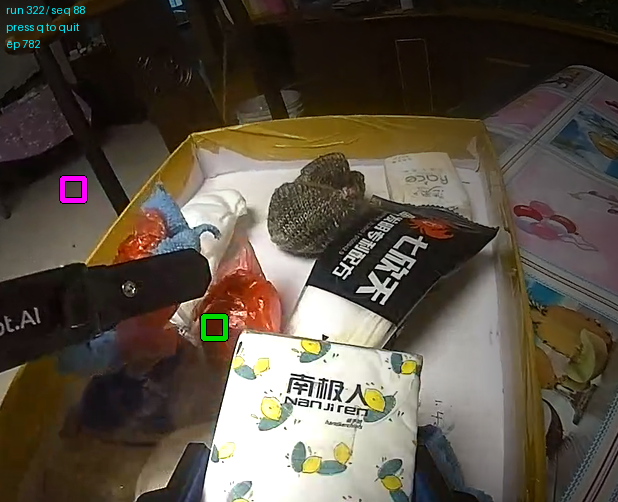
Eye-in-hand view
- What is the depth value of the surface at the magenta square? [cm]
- About 280.7cm
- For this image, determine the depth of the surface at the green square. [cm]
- About 18.0cm
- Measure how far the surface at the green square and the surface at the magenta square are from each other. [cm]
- About 315.1cm
